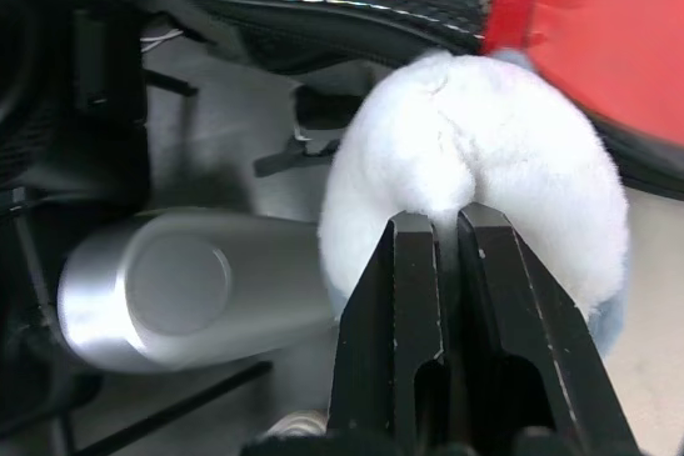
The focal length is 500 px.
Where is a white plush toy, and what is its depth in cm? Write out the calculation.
Location: (455, 131)
Opposite edges: (333, 168), (625, 211)
Apparent span = sqrt((625 - 333)^2 + (211 - 168)^2) = 295 px
True span ≈ 6.4 cm
Distance = focal length * true span / apparent span = 500 * 6.4 / 295 = 10.8 cm
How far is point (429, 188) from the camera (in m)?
0.094
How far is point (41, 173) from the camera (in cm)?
22.4
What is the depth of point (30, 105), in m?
0.213
